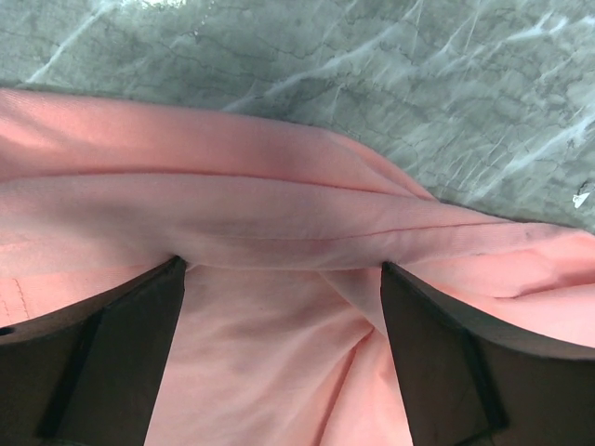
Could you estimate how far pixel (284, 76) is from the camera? approximately 130 millimetres
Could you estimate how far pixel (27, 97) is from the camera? approximately 113 millimetres
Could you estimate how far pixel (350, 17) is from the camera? approximately 126 millimetres
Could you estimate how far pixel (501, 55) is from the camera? approximately 145 millimetres
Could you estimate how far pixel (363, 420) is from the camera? approximately 211 millimetres
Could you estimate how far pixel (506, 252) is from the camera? approximately 178 millimetres
